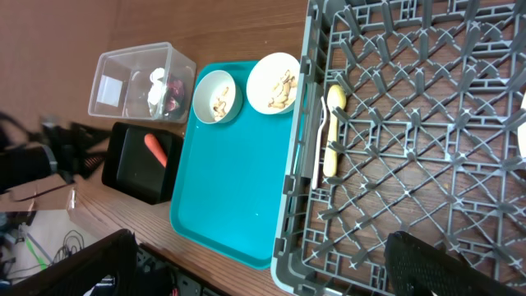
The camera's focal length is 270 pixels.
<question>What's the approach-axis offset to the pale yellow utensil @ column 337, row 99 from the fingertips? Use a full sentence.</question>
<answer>To be level with the pale yellow utensil @ column 337, row 99, the gripper must still advance 0.365 m.</answer>
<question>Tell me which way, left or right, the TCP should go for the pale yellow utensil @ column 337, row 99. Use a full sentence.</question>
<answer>With the gripper as reference, the pale yellow utensil @ column 337, row 99 sits to the right.</answer>
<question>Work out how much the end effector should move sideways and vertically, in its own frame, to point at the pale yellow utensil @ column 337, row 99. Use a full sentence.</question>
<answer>To center the pale yellow utensil @ column 337, row 99 on the tool axis, the gripper moves 0.125 m to the right and 0.042 m down.</answer>
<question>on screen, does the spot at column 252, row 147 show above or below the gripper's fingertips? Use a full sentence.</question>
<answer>The spot at column 252, row 147 appears above the gripper's fingertips in the image.</answer>
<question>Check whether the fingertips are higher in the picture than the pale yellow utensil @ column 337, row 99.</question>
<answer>No.</answer>
